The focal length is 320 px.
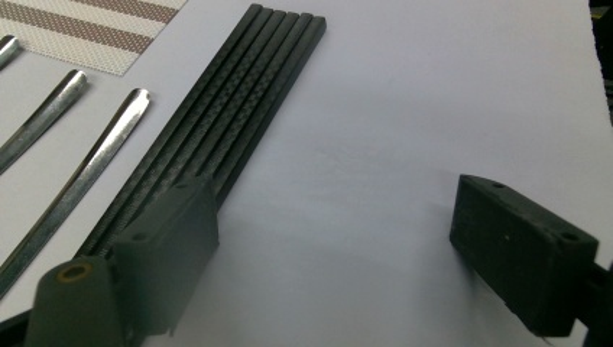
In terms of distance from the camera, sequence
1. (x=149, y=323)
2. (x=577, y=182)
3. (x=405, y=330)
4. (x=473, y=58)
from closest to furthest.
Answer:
1. (x=149, y=323)
2. (x=405, y=330)
3. (x=577, y=182)
4. (x=473, y=58)

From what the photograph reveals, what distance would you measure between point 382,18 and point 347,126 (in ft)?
0.231

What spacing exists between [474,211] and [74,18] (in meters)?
0.198

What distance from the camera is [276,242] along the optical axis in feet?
0.335

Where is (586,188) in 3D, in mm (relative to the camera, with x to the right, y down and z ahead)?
(100, 6, 111)

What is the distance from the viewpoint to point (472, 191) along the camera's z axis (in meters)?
0.080

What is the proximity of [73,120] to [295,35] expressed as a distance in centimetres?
10.0

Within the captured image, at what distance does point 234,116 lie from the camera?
0.395 feet

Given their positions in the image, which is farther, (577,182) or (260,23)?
(260,23)

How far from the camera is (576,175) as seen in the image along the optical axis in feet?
0.370

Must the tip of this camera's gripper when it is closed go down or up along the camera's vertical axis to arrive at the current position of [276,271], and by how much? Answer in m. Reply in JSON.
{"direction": "down", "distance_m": 0.024}

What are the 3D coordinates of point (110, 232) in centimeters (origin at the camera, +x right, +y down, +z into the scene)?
(-6.3, 1.9, 10.1)

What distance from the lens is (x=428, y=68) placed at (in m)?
0.139

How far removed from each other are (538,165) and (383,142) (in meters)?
0.057

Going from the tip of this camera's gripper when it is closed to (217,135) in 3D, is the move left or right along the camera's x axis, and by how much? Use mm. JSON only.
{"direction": "left", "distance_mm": 42}

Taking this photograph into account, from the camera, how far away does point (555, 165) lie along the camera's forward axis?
0.115 m

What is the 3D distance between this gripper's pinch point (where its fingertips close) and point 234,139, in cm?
4.0

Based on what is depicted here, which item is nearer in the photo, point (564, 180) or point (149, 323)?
point (149, 323)

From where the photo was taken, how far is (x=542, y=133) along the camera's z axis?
12.2 centimetres

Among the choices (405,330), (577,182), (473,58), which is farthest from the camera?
(473,58)

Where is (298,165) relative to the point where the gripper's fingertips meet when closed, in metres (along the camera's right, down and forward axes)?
(-0.011, -0.009, 0.003)

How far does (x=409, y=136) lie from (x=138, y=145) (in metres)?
0.105

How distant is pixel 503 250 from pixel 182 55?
14.4cm

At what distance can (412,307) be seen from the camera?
92mm

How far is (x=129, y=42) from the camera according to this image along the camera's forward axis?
0.148 metres

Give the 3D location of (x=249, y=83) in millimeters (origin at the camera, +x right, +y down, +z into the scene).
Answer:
(-23, -36, 128)

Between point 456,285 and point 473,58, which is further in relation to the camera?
point 473,58
